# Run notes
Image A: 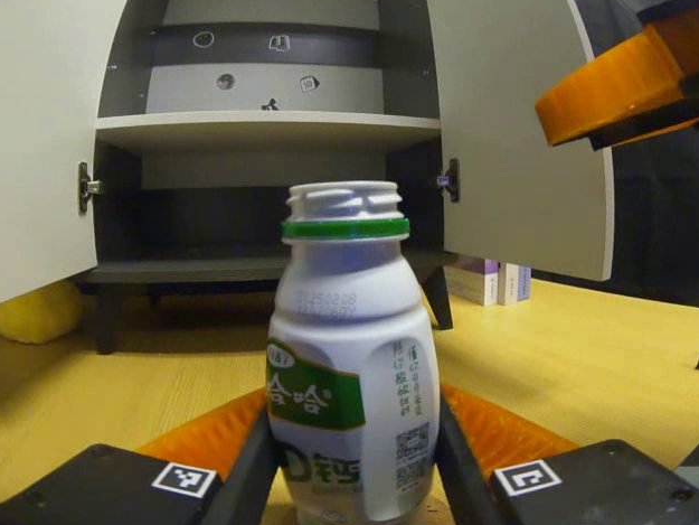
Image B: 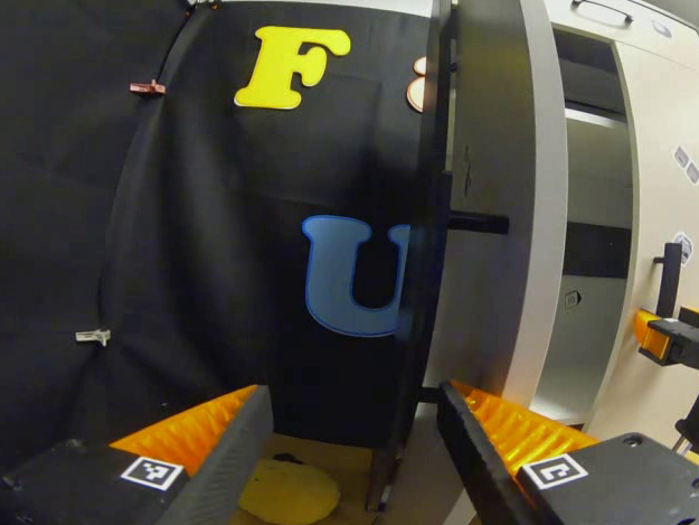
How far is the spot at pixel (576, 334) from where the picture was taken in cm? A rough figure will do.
roughly 62 cm
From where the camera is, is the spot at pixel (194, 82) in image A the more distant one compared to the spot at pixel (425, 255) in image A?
yes
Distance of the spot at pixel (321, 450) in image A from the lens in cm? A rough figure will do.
roughly 10 cm
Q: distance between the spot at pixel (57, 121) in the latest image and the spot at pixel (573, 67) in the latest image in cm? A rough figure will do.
roughly 95 cm
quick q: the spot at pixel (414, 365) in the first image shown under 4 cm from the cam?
no
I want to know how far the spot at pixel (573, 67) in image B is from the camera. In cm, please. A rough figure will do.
roughly 45 cm
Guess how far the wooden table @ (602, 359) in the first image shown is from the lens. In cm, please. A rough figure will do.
roughly 37 cm
